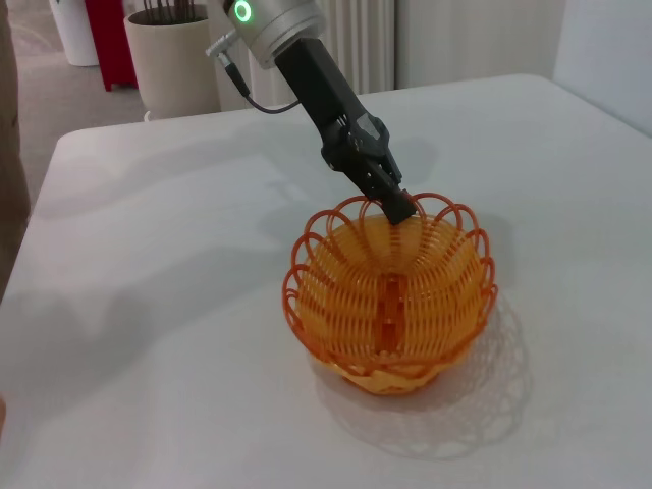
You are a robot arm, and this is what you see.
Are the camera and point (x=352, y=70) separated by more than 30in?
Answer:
yes
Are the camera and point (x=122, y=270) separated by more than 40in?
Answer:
no
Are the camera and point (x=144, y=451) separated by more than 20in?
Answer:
no
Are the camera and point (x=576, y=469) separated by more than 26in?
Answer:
no
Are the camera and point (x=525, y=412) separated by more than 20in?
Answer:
no
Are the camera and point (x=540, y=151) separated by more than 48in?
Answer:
no
